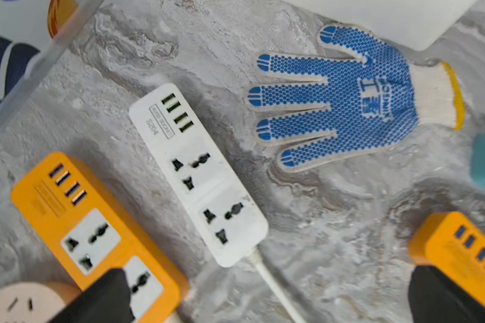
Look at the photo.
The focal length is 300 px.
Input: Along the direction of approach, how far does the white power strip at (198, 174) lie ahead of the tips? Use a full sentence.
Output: Only counting the approach direction, the white power strip at (198, 174) is forward of the fingertip plane by 14.7 cm.
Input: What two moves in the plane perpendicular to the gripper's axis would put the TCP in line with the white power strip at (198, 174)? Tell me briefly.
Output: You'd move 6.5 cm left and 6.8 cm down.
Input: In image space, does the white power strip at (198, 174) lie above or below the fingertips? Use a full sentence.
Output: The white power strip at (198, 174) appears above the fingertips in the picture.
